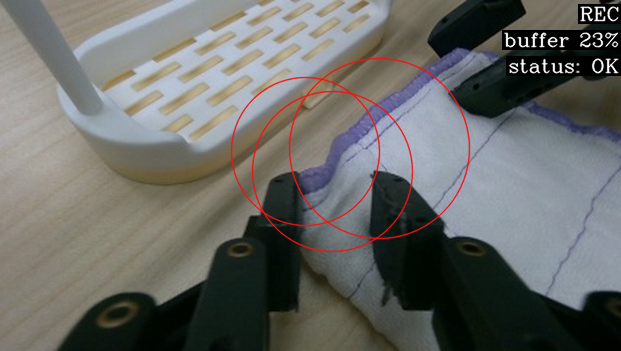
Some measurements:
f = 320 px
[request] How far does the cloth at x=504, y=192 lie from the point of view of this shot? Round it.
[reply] 11 centimeters
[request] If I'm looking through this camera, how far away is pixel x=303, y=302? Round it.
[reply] 10 centimeters
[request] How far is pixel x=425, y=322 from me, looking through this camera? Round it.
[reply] 8 centimeters
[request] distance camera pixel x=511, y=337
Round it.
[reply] 5 centimeters
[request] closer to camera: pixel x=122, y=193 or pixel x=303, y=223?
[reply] pixel x=303, y=223
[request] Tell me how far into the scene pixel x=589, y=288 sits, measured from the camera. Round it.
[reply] 9 centimeters
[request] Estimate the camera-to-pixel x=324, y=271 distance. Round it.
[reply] 9 centimeters
